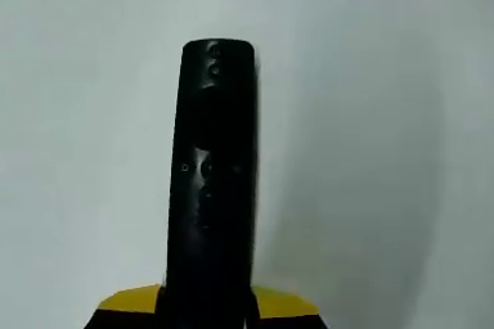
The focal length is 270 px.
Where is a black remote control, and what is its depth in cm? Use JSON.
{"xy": [205, 301], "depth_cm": 9.9}
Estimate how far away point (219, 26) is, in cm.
15.3
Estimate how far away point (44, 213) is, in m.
0.14
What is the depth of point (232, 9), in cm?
15.4
